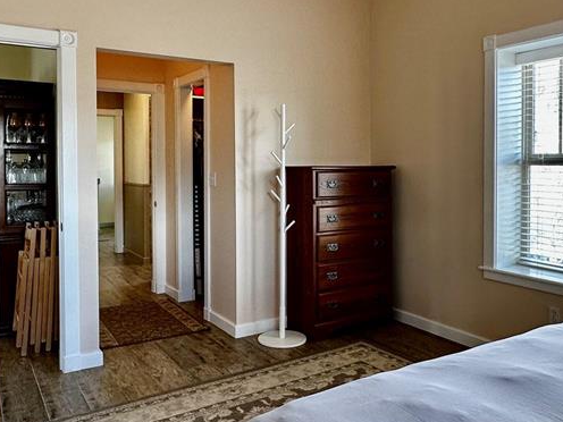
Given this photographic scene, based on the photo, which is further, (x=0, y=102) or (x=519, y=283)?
(x=0, y=102)

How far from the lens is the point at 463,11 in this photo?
3.41 m

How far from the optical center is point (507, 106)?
330cm

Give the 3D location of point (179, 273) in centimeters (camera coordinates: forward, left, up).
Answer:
(486, 94, -57)

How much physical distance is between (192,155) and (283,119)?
55.1 inches

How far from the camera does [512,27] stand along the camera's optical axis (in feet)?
10.3

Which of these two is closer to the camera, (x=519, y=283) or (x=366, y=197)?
(x=519, y=283)

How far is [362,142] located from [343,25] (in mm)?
982

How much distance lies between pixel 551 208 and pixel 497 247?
413 mm

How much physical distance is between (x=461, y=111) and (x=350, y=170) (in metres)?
0.89

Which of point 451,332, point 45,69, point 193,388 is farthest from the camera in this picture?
point 45,69

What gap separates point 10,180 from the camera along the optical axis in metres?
4.15

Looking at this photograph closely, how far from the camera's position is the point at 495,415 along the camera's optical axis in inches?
45.4

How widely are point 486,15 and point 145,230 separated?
4917 mm

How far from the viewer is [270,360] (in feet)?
11.2

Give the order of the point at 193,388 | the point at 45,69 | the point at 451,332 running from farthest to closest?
the point at 45,69 > the point at 451,332 > the point at 193,388

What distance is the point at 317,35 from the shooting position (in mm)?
4040

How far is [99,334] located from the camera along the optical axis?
369 cm

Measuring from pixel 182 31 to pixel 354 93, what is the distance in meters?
1.53

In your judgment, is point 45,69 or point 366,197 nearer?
point 366,197

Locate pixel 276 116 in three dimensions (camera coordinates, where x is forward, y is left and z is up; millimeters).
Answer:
(3924, 37, 734)

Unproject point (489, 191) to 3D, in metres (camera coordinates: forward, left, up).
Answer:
(3.34, -1.37, 0.13)

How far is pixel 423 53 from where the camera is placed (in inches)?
148
